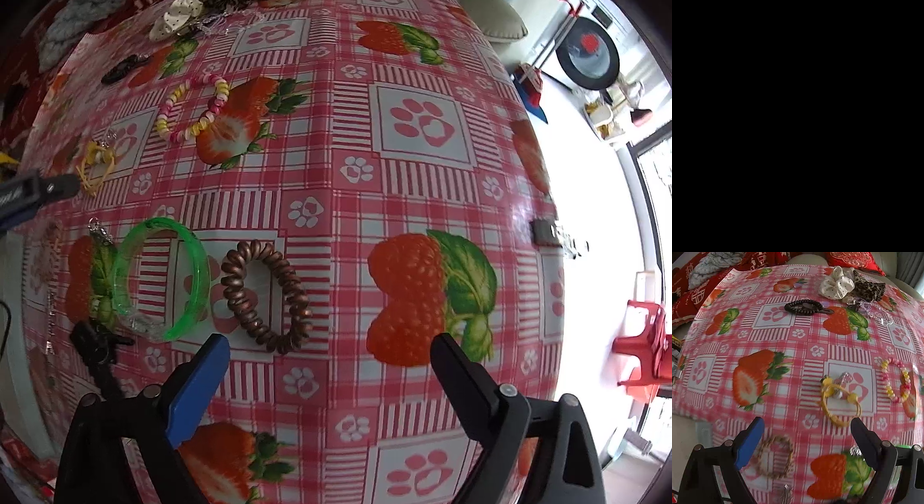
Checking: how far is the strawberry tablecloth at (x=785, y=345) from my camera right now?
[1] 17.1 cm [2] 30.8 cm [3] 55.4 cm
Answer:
1
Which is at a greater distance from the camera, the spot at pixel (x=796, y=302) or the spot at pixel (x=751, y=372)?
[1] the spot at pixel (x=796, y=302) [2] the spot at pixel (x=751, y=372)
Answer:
1
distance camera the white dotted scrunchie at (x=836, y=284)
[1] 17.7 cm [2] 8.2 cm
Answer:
1
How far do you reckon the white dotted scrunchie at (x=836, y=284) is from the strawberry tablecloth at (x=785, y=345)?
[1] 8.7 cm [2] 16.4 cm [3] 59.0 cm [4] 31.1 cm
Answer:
2
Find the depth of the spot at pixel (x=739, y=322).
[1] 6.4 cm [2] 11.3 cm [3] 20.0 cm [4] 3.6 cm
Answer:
3
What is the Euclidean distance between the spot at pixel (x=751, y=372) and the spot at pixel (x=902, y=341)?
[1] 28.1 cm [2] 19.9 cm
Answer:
1
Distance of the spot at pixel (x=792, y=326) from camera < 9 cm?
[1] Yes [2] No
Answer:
2
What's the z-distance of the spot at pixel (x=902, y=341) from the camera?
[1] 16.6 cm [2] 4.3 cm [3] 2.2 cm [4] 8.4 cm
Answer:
1
